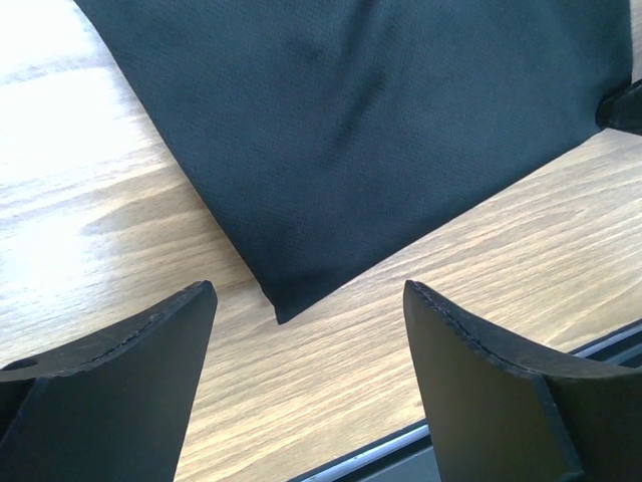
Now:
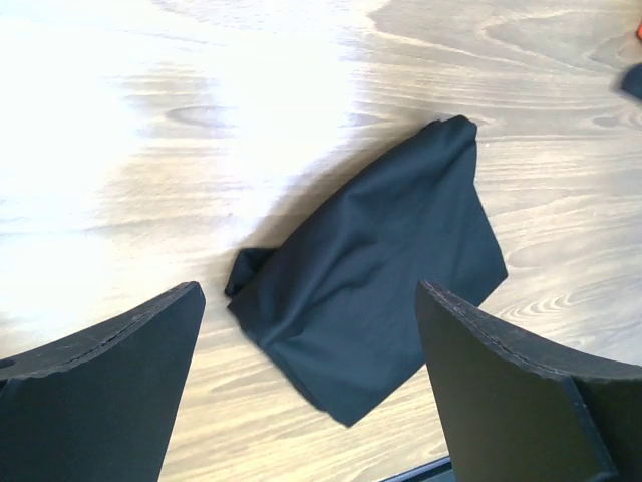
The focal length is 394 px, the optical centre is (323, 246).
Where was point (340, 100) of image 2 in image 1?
out of view
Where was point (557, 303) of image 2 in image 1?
out of view
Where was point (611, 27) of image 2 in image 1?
out of view
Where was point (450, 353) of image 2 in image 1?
on the gripper
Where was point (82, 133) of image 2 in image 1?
out of view
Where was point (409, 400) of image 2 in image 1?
[506, 244]
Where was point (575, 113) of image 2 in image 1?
out of view
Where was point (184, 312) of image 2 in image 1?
on the gripper
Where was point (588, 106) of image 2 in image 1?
out of view
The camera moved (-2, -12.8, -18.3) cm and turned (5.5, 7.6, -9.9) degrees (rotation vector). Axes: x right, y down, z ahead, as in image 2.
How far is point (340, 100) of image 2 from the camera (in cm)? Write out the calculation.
In image 1: out of view, so can't triangulate
Depth ≈ 28.6 cm
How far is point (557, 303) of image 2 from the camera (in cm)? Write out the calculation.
In image 1: out of view, so can't triangulate
Depth ≈ 47.3 cm
